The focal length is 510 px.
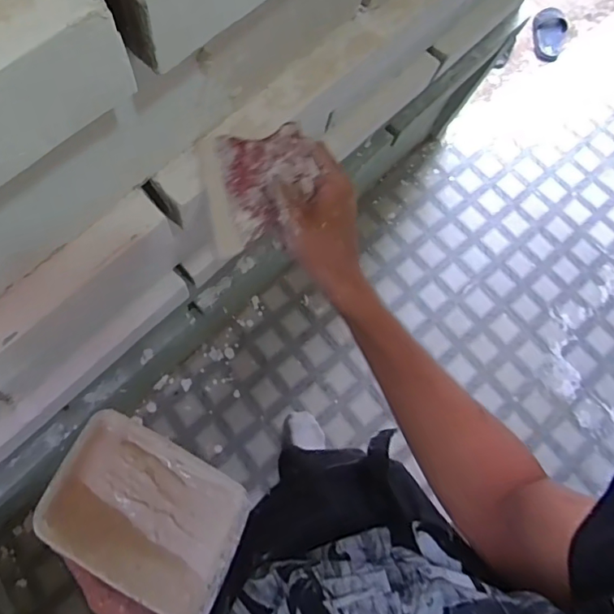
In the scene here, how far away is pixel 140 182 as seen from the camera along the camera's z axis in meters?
0.468

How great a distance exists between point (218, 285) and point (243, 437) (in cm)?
60.2

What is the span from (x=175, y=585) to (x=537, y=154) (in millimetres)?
1834

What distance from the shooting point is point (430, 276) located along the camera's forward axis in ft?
5.605

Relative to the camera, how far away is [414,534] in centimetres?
51.4

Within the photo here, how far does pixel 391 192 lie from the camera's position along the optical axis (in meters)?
1.753

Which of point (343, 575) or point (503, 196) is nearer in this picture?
point (343, 575)

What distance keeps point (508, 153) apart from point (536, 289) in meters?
0.480

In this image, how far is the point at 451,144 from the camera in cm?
182.6

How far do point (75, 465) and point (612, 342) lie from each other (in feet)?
5.462

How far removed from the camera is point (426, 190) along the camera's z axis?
1777 mm

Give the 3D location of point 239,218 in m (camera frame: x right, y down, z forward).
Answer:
(-0.067, -0.087, 0.473)

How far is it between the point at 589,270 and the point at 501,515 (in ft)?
5.029

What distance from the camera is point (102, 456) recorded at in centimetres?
50.7

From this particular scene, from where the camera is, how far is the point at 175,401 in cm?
147.7

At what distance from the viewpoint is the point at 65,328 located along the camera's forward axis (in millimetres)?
683

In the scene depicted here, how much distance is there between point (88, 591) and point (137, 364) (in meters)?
0.562

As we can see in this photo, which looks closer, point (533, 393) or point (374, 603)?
point (374, 603)

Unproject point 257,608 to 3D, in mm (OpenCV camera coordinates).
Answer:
(-49, 231, 466)

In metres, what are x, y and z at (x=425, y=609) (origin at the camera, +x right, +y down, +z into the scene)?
(0.066, 0.182, 0.392)

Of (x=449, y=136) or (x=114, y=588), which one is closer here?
(x=114, y=588)

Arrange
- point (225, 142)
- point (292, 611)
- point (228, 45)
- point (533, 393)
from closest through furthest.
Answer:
point (228, 45) → point (292, 611) → point (225, 142) → point (533, 393)

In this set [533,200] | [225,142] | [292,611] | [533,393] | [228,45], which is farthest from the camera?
[533,200]
